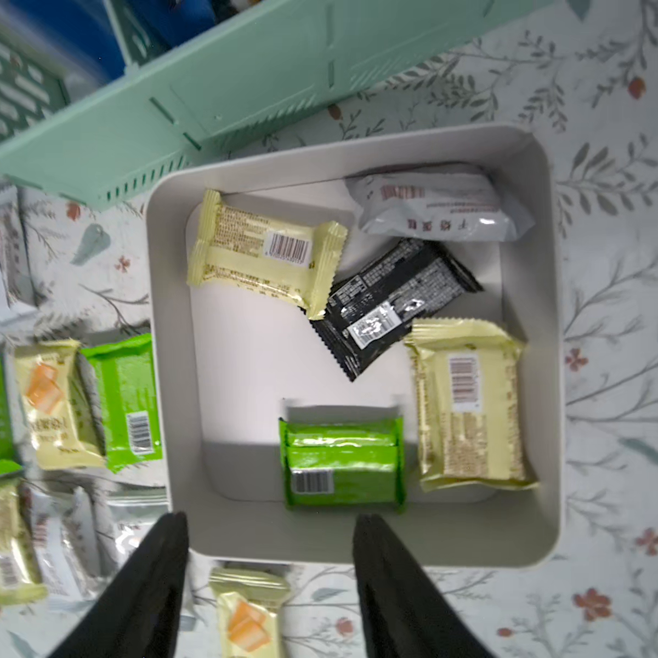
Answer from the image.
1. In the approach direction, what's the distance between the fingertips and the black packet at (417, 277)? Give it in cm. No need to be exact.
13 cm.
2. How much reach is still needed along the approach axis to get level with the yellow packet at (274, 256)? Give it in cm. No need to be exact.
14 cm.
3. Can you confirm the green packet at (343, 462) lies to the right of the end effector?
Yes.
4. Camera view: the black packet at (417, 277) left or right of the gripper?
Right.
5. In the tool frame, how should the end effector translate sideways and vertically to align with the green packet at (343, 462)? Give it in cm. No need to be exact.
Right: 4 cm; down: 8 cm.
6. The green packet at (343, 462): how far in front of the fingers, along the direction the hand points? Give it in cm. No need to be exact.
10 cm.
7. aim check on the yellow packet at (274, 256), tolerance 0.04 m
Yes.
